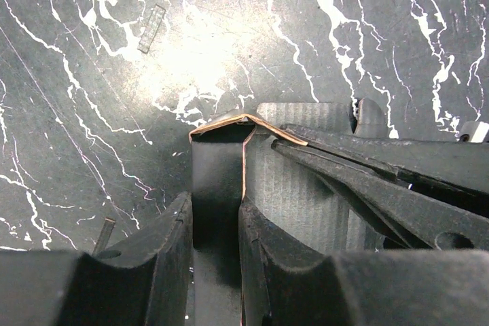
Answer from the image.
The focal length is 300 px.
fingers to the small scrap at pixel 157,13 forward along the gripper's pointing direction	10.8 centimeters.
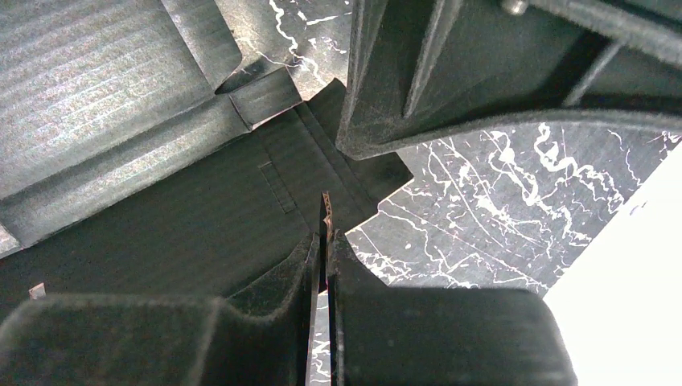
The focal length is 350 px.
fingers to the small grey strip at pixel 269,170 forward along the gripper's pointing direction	4.4 centimeters.
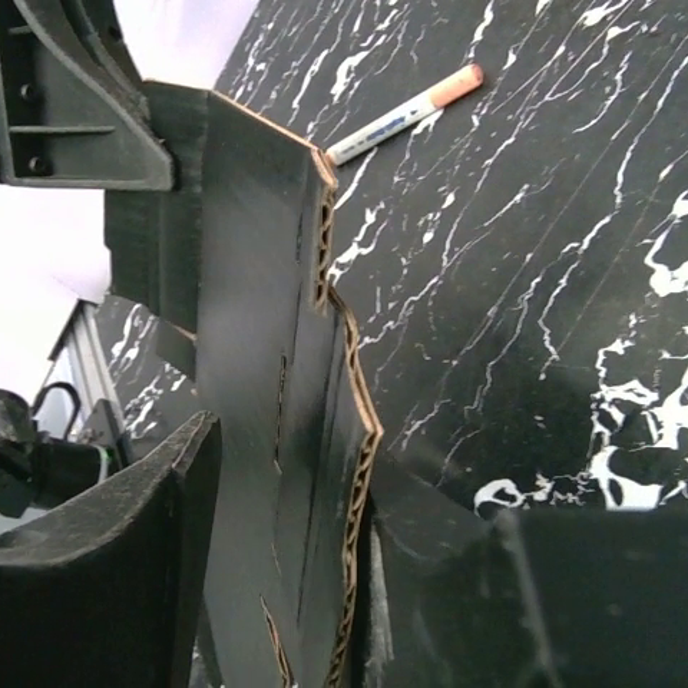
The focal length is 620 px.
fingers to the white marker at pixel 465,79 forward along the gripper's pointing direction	25.4 centimeters.
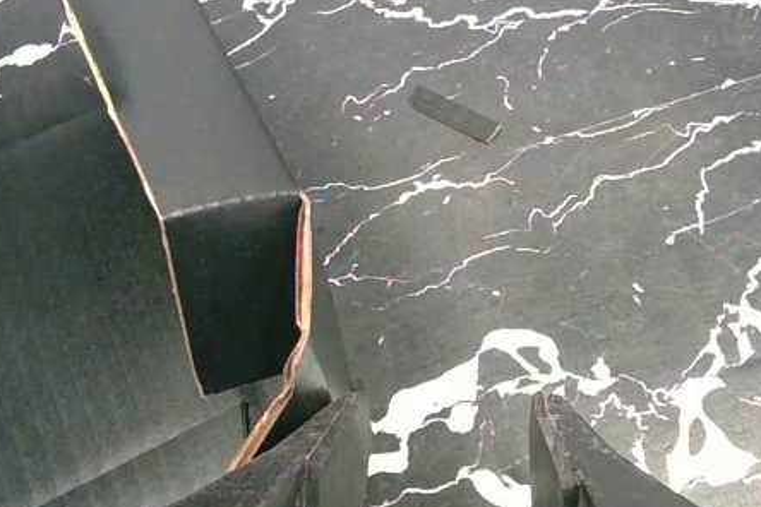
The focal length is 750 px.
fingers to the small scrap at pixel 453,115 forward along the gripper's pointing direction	11.2 centimeters.
